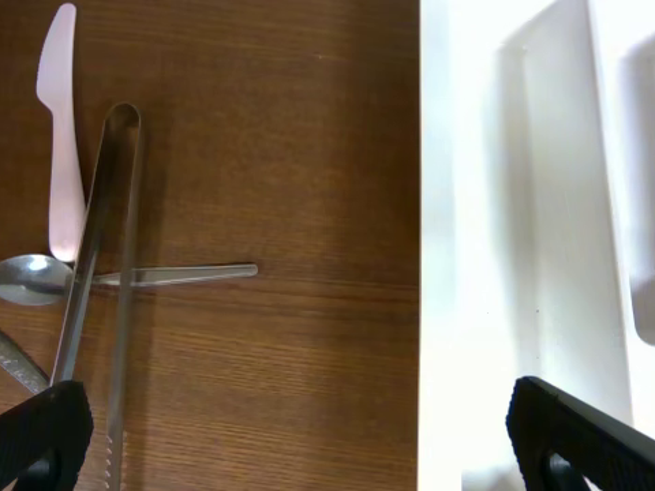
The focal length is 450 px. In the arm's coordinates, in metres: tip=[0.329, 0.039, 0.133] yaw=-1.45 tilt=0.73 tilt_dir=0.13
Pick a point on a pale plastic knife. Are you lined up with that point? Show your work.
Pale plastic knife: at (60, 130)
Going straight down, the gripper lands at: (302, 384)
Offset right in the picture ~ -0.147 m
Offset up in the picture ~ 0.144 m
Picture right, in the arm's axes = (cos(yaw), sin(yaw)) = (cos(-1.45), sin(-1.45)) = (0.121, -0.993)
Picture up, in the arm's axes = (-sin(yaw), cos(yaw)) = (0.993, 0.121)
Move = offset right * picture right + offset up * picture up = -0.147 * (0.121, -0.993) + 0.144 * (0.993, 0.121) = (0.125, 0.163) m
Target = tip + move = (0.329, 0.039) + (0.125, 0.163) = (0.454, 0.202) m
Length of the move = sqrt(0.125**2 + 0.163**2) = 0.205 m
Lined up (within 0.02 m)? 0.205 >= 0.02, so no
